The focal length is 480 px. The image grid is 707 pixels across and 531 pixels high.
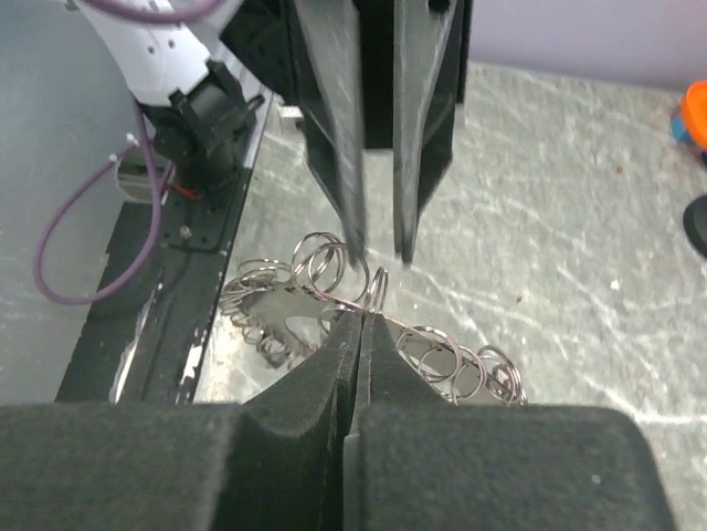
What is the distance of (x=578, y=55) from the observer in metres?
0.691

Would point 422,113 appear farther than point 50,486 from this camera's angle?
Yes

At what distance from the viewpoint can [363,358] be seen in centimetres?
10.3

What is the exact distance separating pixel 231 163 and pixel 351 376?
1.620ft

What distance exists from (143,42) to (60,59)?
0.341 meters

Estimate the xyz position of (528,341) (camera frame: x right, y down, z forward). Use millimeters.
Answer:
(186, 80, 498)

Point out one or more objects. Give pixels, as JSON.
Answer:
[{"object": "keyring", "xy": [282, 300]}]

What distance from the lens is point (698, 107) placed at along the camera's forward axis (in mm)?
609

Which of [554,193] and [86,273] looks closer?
[86,273]

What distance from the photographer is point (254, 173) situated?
0.580m

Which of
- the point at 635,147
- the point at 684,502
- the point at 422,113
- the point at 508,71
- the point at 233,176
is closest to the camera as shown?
the point at 422,113

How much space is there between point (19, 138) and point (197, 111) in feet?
0.955

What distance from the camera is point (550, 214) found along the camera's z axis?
57.1 centimetres

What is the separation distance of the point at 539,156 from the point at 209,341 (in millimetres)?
460

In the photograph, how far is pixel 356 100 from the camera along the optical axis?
147mm

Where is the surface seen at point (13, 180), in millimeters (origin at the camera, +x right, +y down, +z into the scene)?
(-381, -95, 556)

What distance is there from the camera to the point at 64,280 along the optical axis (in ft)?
1.656

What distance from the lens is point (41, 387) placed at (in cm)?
45.7
